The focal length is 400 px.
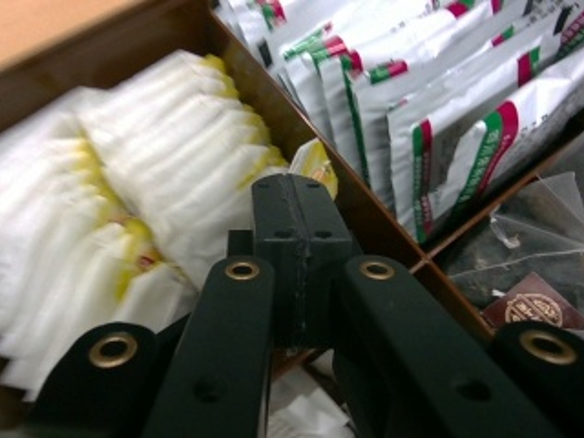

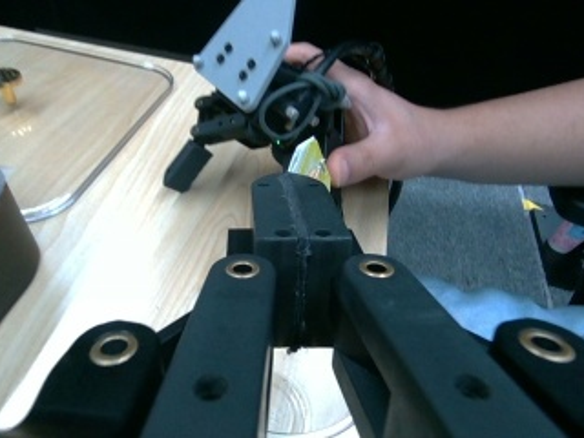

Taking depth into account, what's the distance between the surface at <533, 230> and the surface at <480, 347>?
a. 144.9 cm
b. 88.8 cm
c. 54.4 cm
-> a. 144.9 cm
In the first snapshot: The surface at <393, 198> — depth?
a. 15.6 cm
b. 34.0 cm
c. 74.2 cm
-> a. 15.6 cm
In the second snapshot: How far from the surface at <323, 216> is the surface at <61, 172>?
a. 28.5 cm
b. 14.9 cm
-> a. 28.5 cm
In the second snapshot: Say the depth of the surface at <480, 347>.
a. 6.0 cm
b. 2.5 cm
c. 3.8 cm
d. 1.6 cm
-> a. 6.0 cm
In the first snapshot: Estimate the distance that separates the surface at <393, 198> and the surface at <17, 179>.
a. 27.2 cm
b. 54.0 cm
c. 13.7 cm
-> c. 13.7 cm
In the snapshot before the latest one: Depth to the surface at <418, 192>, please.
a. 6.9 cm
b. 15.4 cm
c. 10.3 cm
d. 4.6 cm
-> b. 15.4 cm
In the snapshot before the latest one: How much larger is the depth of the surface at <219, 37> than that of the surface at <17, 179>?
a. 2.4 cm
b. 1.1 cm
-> a. 2.4 cm
